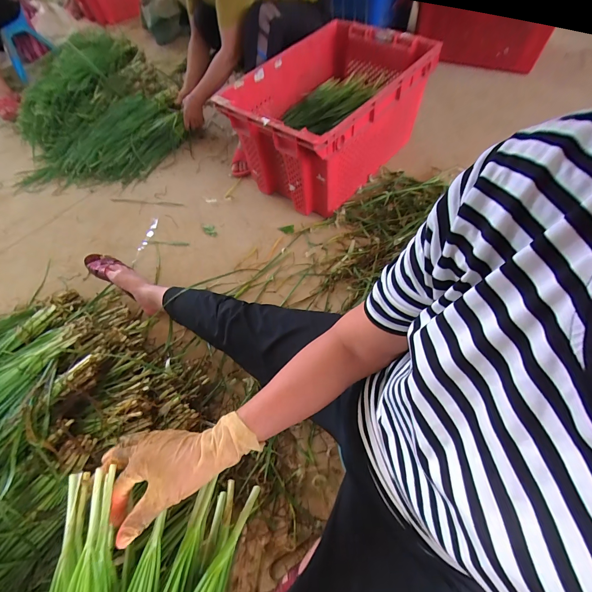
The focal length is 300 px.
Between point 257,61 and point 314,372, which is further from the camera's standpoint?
point 257,61

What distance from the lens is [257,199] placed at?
3.509ft

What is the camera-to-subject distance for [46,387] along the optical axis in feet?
1.872

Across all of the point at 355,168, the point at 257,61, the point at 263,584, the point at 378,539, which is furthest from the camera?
the point at 257,61

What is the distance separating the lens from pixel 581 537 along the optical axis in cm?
15.6

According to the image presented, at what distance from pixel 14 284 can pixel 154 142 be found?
0.717m

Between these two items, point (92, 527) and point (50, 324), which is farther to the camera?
point (50, 324)

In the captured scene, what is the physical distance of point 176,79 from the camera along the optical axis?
1.553 metres

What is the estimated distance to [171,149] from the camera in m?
1.236

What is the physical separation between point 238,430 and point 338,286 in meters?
0.598

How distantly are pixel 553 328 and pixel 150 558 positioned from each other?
15.05 inches

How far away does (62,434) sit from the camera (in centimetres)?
54.8

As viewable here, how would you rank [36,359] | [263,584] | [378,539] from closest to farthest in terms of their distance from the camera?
[378,539] → [263,584] → [36,359]

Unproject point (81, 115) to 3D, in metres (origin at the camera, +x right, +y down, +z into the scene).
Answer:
(-0.866, -0.728, 1.207)

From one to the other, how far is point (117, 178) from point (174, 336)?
2.581 feet

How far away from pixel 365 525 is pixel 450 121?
152.8cm

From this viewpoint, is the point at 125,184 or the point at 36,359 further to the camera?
the point at 125,184

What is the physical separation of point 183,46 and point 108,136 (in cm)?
138.4

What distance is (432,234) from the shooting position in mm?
239

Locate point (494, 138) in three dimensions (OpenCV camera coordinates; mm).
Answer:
(947, -754, 1430)

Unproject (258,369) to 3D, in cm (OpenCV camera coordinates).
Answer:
(-7.0, 14.0, 56.7)

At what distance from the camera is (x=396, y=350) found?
342mm

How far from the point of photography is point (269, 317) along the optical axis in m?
0.587
